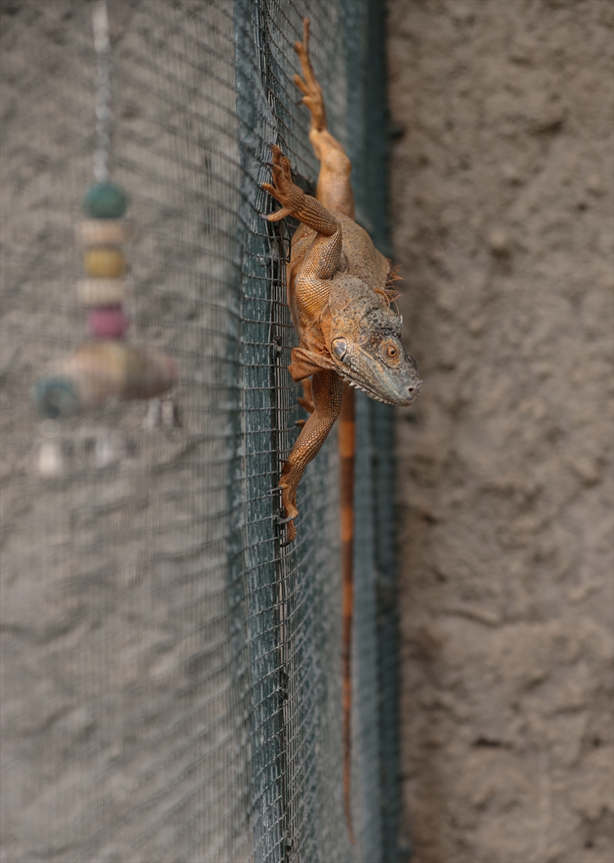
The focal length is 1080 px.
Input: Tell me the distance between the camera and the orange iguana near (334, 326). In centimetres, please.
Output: Its depth is about 72 centimetres.
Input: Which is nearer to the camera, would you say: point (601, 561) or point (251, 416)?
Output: Looks like point (251, 416).
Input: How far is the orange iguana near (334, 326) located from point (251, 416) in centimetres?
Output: It's about 8 centimetres.
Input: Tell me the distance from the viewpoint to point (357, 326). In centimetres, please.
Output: Depth: 71 centimetres.
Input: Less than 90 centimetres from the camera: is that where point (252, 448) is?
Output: yes
